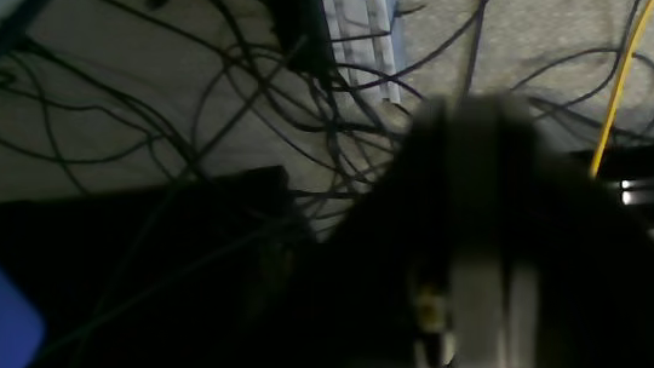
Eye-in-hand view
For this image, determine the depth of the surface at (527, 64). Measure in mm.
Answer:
682 mm.
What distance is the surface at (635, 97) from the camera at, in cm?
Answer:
68.3 cm.
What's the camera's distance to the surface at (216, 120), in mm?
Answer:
842 mm.
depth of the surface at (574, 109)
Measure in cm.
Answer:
70.7 cm.
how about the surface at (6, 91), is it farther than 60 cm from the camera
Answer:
Yes.
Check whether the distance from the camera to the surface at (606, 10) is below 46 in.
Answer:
Yes.
